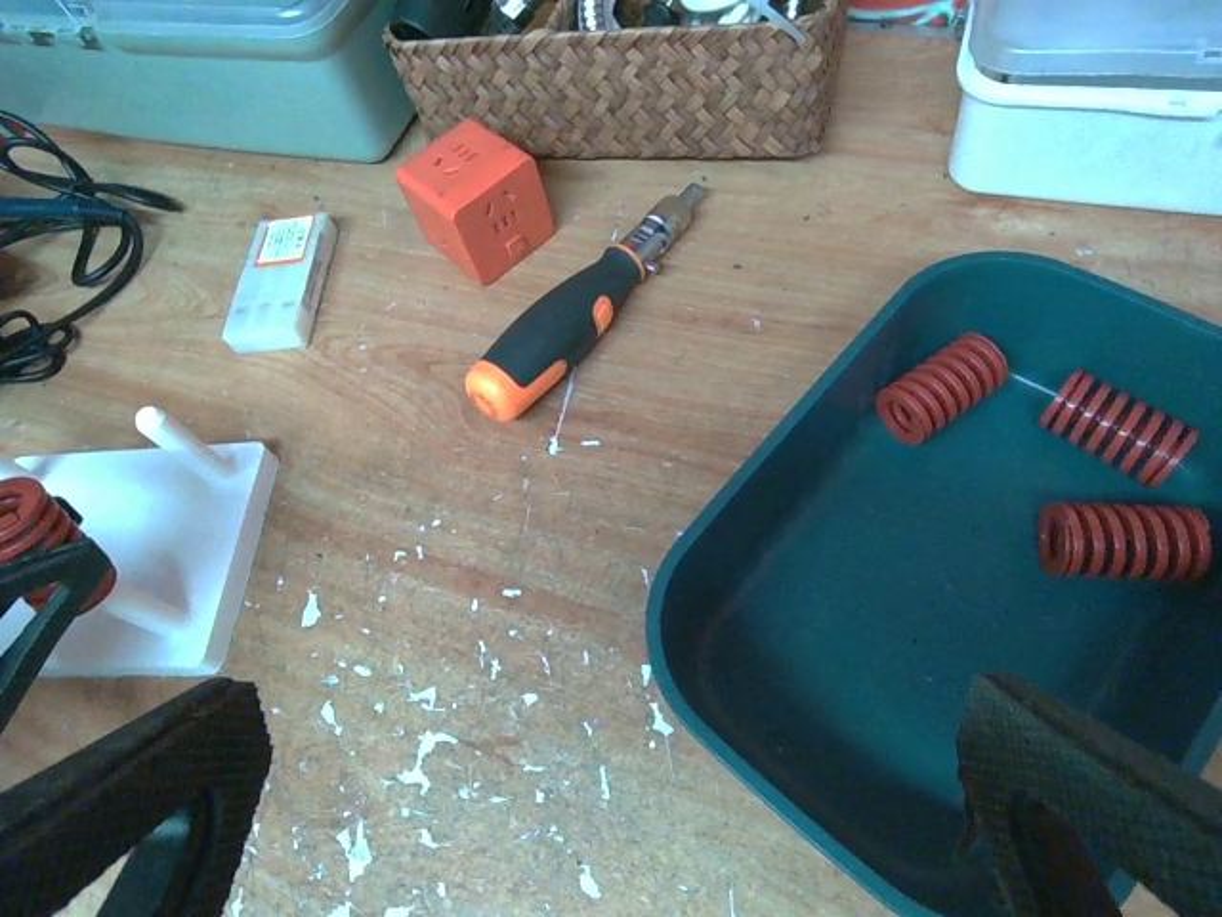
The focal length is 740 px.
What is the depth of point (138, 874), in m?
0.081
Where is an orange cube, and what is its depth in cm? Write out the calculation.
Pixel: (472, 190)
Opposite edges: (438, 140), (522, 256)
Apparent size = √((522 - 438)² + (256 - 140)²) = 143 px
Physical size ≈ 7.9 cm
Distance from the camera = focal length · physical size / apparent size = 740 · 7.9 / 143 = 40.9 cm
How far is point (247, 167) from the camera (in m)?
0.543
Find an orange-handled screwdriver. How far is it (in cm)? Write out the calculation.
Pixel: (548, 339)
Opposite edges: (570, 277), (613, 320)
Apparent size = √((613 - 570)² + (320 - 277)²) = 61 px
Physical size ≈ 3.2 cm
Distance from the camera = focal length · physical size / apparent size = 740 · 3.2 / 61 = 38.8 cm
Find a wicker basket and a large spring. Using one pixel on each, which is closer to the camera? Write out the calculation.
Wicker basket: pixel (722, 90), depth ≈ 40.6 cm
Large spring: pixel (969, 367), depth ≈ 33.3 cm
Comparison: 33.3 < 40.6
Closer: large spring
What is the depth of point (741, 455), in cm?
36.0
